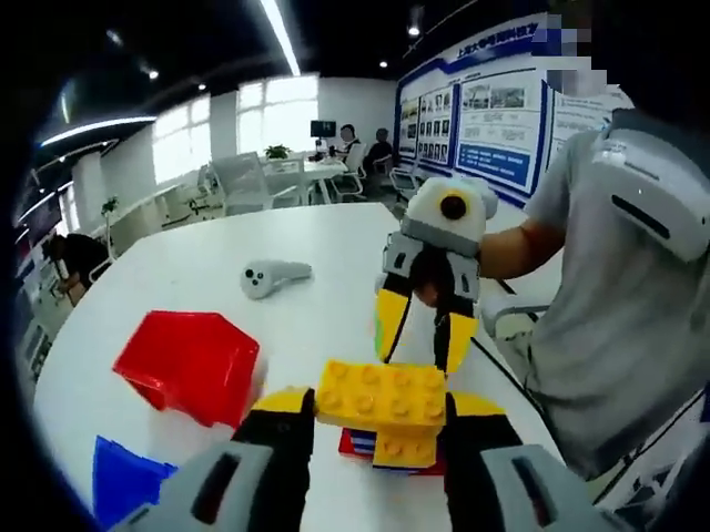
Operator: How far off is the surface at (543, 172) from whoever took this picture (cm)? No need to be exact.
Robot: 111 cm
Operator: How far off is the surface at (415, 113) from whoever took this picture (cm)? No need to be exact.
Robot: 270 cm
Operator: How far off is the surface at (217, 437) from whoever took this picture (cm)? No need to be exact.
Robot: 17 cm
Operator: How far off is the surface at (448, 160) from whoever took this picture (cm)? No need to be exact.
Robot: 223 cm
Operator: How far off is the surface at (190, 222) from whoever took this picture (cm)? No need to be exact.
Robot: 279 cm
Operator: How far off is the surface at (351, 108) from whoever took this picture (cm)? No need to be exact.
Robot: 334 cm
